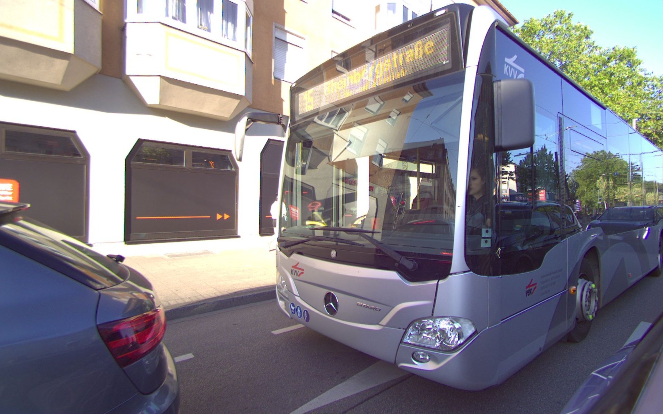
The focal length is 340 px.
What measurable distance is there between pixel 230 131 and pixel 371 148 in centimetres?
757

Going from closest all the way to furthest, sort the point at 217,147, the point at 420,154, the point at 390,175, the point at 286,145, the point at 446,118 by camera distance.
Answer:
1. the point at 446,118
2. the point at 390,175
3. the point at 286,145
4. the point at 420,154
5. the point at 217,147

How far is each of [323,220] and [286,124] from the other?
4.05ft

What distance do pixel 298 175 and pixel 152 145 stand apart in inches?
235

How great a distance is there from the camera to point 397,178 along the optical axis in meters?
3.75

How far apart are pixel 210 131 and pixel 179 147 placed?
3.08 ft

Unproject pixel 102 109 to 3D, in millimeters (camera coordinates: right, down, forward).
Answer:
(-5078, -2027, 7752)

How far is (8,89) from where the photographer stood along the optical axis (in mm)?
6712

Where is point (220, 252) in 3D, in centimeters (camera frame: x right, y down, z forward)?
(-279, 124, 897)

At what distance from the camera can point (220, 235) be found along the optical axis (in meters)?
9.68

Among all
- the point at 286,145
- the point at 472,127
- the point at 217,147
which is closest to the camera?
the point at 472,127

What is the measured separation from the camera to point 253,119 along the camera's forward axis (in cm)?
393

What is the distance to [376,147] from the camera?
10.3 feet

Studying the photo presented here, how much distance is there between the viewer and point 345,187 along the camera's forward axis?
187 inches

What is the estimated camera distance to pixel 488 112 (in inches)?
89.7

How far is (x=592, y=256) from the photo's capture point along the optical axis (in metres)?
4.26

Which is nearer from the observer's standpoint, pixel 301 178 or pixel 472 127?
pixel 472 127

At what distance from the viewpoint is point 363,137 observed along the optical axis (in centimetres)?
326

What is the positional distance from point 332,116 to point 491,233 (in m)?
1.82

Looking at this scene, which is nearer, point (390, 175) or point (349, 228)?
point (349, 228)

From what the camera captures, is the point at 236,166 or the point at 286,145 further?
the point at 236,166

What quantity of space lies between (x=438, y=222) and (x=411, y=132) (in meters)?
0.79

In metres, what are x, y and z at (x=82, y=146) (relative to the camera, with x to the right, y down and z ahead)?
(-5.41, -1.21, 7.59)
